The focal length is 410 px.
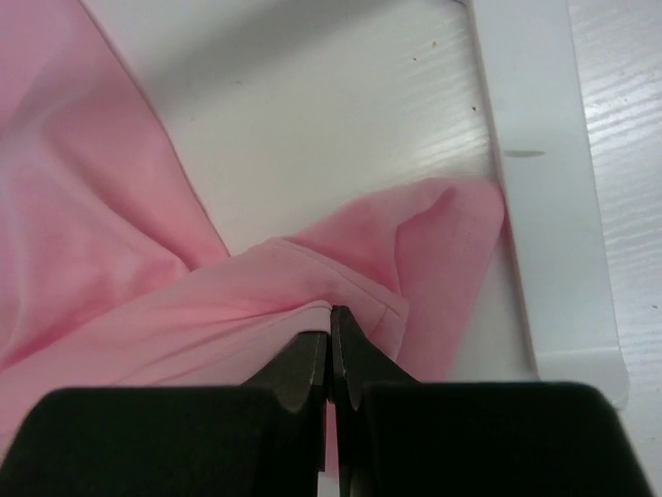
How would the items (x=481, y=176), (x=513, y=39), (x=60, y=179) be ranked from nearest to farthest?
(x=513, y=39) → (x=481, y=176) → (x=60, y=179)

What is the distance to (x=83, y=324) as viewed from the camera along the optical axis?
20.5 cm

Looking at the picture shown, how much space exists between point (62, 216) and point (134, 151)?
4.7 centimetres

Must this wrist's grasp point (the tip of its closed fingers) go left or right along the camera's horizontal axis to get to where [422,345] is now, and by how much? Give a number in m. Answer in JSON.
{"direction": "right", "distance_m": 0.037}

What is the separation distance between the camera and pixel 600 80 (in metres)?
0.147

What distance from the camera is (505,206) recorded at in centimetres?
15.4

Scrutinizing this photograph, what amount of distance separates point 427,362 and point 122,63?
0.208m

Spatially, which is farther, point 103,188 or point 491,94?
point 103,188

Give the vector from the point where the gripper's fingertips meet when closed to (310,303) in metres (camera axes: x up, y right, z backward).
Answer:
(0.003, -0.008, -0.003)

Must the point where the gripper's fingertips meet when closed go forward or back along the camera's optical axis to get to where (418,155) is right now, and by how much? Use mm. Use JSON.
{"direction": "forward", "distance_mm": 22}

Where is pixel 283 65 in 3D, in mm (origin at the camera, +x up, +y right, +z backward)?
(84, -24, -181)

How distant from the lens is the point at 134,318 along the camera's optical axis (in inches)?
7.12

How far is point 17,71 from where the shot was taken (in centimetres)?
21.3

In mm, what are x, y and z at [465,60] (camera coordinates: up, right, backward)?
(76, 50, -159)

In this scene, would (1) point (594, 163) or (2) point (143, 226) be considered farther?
(2) point (143, 226)

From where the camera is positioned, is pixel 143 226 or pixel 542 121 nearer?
pixel 542 121

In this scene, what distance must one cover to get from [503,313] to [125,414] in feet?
0.535

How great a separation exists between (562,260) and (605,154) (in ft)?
0.143

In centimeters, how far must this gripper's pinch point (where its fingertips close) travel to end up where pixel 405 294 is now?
3.4

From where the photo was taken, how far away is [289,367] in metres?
0.088

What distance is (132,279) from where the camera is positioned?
20.0cm

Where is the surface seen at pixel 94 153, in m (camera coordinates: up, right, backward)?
(0.048, -0.118, -0.195)

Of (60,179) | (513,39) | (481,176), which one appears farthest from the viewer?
(60,179)

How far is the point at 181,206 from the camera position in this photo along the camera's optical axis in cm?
20.1

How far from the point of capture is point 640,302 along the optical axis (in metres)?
0.154

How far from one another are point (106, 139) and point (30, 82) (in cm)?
5.9
